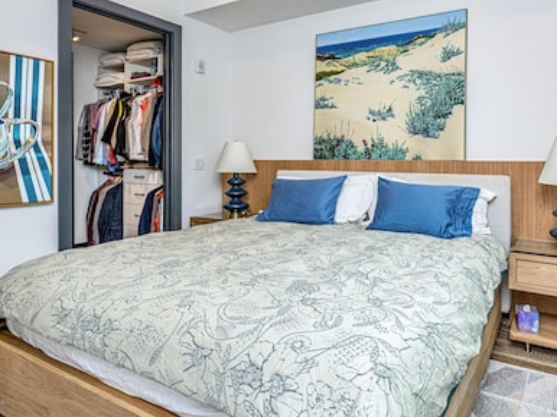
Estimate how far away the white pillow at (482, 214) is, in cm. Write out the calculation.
Edge pixels: (487, 189), (479, 234)
True size ≈ 30.2 cm
Apparent size = sqrt((487 - 479)^2 + (234 - 189)^2) = 46 px
Focal length ≈ 400 px
Depth = focal length * true size / apparent size = 400 * 30.2 / 46 = 262.6 cm
